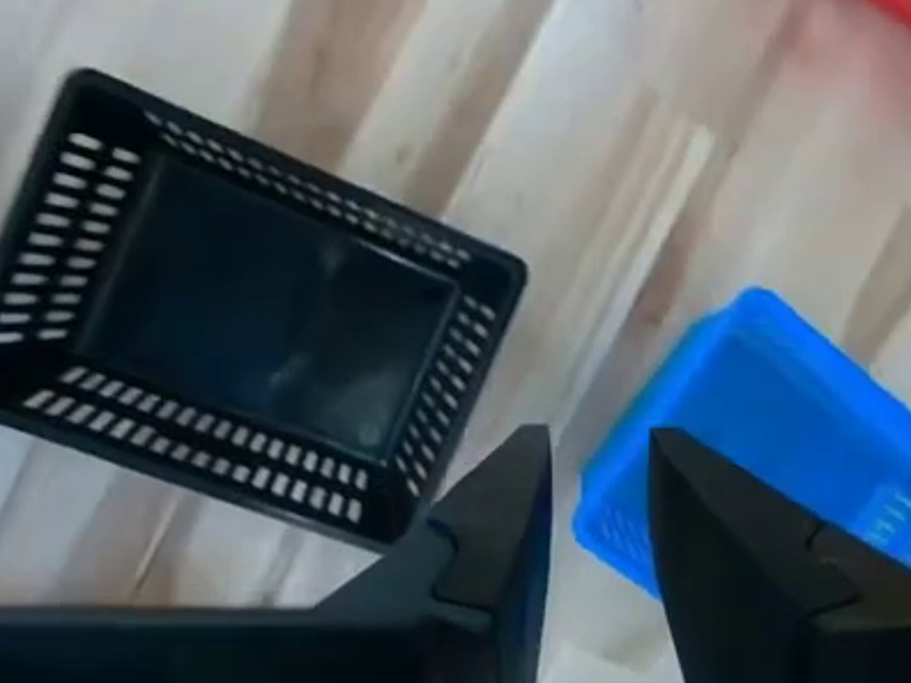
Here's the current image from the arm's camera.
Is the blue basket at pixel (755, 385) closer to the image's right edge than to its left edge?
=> yes
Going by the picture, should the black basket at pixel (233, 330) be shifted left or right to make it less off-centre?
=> right
